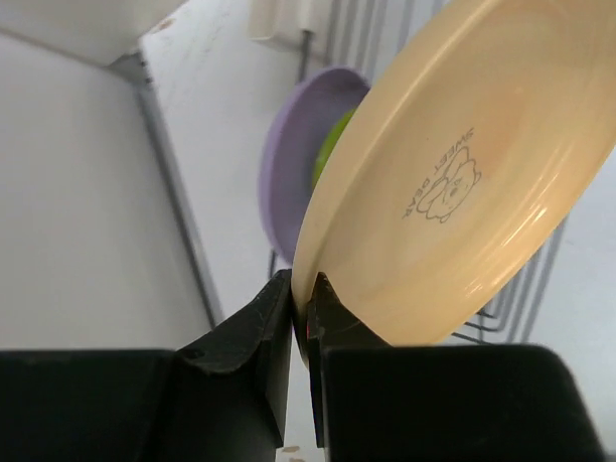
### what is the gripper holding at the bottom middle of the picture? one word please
plate

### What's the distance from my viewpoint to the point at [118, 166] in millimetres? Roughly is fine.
About 635 mm

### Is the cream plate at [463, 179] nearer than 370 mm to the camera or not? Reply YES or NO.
YES

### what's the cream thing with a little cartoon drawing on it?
it's a plate.

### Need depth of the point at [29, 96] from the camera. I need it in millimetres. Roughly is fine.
About 540 mm

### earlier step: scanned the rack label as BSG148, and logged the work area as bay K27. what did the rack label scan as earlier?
the rack label scanned as BSG148.

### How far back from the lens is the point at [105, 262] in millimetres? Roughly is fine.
About 557 mm

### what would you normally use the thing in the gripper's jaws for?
it's normally used for serving or holding food.

